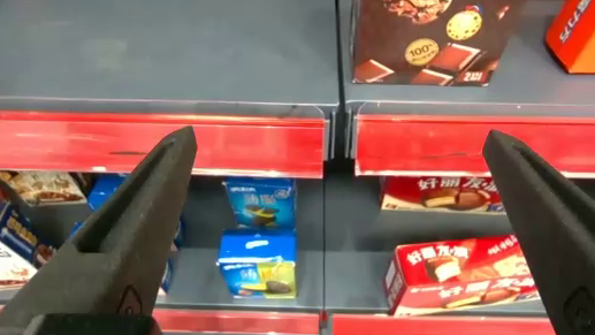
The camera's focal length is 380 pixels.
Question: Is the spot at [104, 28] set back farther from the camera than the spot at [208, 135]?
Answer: Yes

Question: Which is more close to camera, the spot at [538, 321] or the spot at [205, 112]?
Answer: The spot at [205, 112]

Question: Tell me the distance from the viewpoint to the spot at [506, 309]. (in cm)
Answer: Roughly 55.3 centimetres

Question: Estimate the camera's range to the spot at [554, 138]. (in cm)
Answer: Roughly 22.6 centimetres

